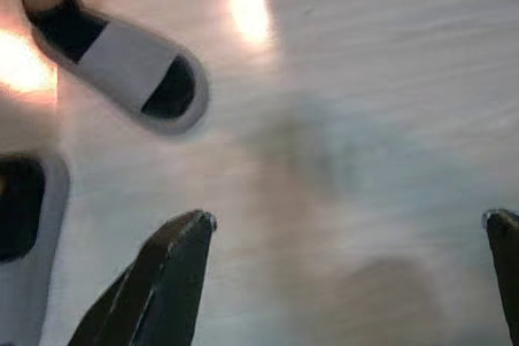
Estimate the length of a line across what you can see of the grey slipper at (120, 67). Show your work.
Actual span ~ 9.6 cm
Edges: (103, 92), (147, 31)
Span in the image = sqrt((147 - 103)**2 + (92 - 31)**2) = 75 px
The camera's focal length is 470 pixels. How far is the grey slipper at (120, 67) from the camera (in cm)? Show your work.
Depth = focal length * actual span / span in the image = 470 * 9.6 / 75 = 60.2 cm
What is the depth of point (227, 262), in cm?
54.4
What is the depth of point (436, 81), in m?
0.588
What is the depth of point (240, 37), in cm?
62.0
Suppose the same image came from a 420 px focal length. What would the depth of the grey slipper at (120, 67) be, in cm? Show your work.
Depth = focal length * actual span / span in the image = 420 * 9.6 / 75 = 53.8 cm
